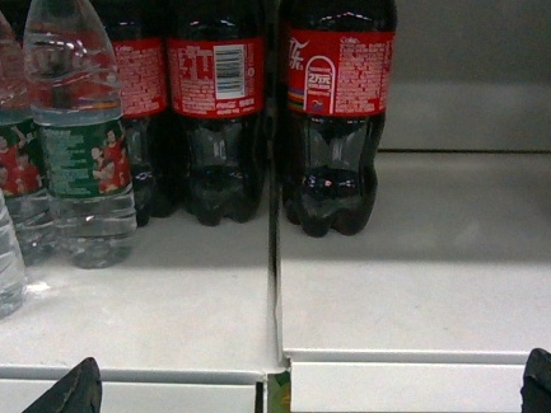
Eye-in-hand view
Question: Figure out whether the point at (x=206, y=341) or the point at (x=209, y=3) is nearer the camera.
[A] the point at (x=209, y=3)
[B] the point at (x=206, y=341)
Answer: B

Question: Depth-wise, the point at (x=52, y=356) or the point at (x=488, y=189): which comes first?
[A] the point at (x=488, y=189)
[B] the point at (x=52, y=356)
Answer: B

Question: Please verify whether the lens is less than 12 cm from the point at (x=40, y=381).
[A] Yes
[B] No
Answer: B

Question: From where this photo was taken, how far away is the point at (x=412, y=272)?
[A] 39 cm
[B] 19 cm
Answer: A

